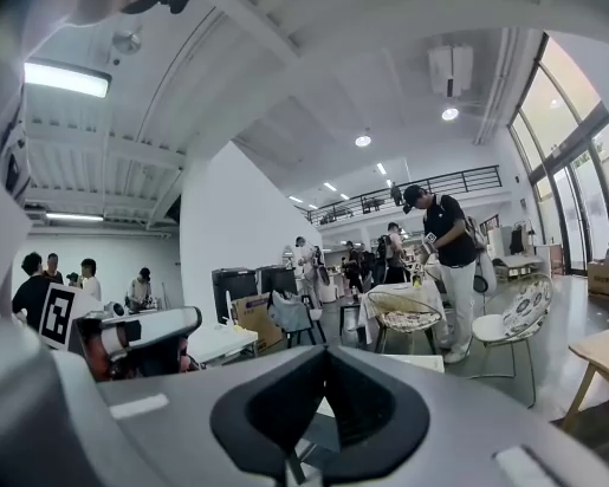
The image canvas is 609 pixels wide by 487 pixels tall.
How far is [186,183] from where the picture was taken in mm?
1884

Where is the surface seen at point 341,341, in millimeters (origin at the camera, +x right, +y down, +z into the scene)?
(427, 1184, 1937)

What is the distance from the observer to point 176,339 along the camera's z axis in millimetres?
140

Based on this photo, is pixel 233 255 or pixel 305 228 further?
pixel 305 228

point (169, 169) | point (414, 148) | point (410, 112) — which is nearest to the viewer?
point (169, 169)

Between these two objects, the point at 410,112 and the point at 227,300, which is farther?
the point at 410,112

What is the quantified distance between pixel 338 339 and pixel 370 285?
0.802 m

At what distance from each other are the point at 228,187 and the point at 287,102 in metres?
3.615

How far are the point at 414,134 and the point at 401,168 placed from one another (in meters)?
1.619

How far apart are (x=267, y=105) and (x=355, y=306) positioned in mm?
2307

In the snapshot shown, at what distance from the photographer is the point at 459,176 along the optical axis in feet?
14.622

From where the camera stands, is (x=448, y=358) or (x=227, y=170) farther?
(x=227, y=170)

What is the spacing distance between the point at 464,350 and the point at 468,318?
29.4 centimetres

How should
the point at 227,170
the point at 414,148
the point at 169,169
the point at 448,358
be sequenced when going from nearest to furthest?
the point at 448,358 → the point at 169,169 → the point at 227,170 → the point at 414,148

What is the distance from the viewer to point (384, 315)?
1.264 meters

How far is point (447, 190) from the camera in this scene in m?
4.725

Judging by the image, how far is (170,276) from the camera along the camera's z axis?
4.183 metres

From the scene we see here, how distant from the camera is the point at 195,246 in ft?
6.007

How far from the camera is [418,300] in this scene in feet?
3.785

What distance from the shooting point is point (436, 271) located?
2.227 m

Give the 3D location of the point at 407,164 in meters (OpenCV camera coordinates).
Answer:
(3.741, -3.025, 5.759)

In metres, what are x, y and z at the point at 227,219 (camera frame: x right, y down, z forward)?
(-1.231, -0.396, 2.792)

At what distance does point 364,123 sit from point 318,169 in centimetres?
277.9
